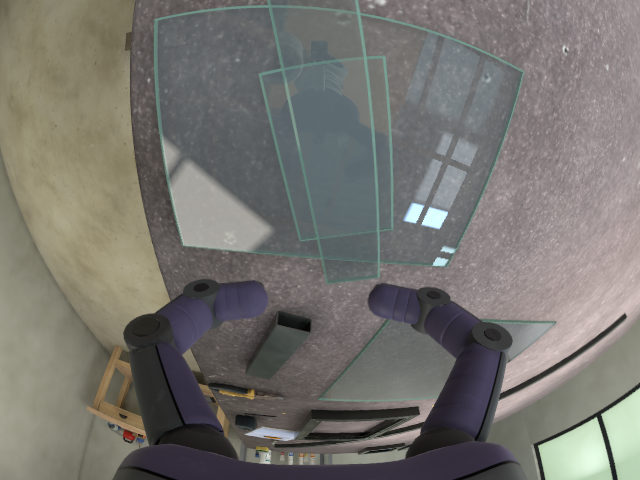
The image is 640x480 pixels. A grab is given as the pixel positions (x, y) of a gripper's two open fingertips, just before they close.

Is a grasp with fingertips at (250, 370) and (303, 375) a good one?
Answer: No

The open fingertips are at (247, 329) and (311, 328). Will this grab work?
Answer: No

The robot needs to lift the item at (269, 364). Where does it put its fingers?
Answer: [[240, 346], [303, 351]]

